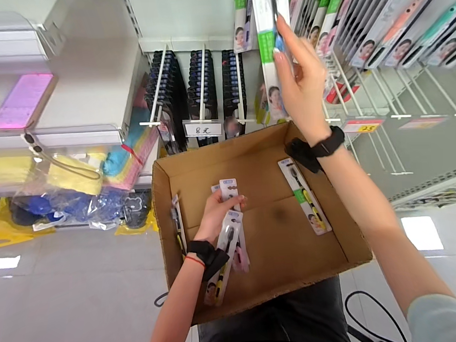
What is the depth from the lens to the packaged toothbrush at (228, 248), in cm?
48.6
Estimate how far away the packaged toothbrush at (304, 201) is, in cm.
58.0
